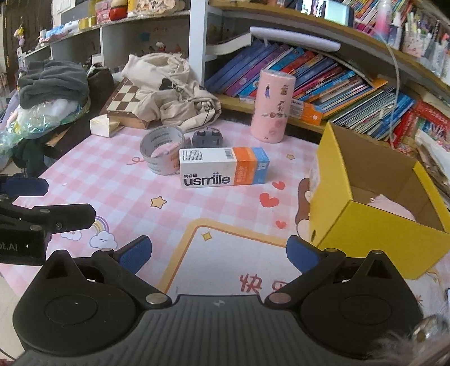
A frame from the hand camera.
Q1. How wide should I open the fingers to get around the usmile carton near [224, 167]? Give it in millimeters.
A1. It measures about 65 millimeters.

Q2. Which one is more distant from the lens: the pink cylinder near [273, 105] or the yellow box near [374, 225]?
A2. I'd go with the pink cylinder.

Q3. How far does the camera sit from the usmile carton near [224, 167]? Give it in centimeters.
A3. 33.0 centimeters from the camera.

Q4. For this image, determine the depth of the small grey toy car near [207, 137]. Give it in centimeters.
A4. It's about 41.4 centimeters away.

